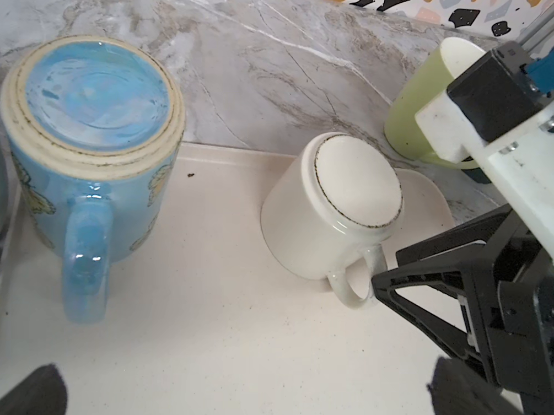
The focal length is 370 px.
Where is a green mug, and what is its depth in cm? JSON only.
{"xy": [458, 53], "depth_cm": 36.6}
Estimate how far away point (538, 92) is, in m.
0.153
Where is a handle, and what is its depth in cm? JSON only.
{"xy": [87, 246], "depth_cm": 16.2}
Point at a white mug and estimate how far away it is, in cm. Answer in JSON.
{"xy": [333, 203], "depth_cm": 23.6}
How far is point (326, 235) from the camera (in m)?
0.241
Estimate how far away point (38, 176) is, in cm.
16.8
